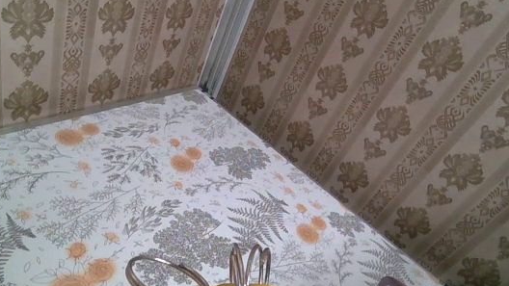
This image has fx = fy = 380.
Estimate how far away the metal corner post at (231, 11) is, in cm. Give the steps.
True size ≈ 5.5 cm
Endpoints: (223, 8), (247, 17)
Size in the image = √((247 − 223)² + (17 − 8)²) = 26 px
Depth = focal length × true size / size in the image = 380 × 5.5 / 26 = 80.4 cm
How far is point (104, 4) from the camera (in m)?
0.575
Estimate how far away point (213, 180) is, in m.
0.634
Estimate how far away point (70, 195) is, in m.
0.505
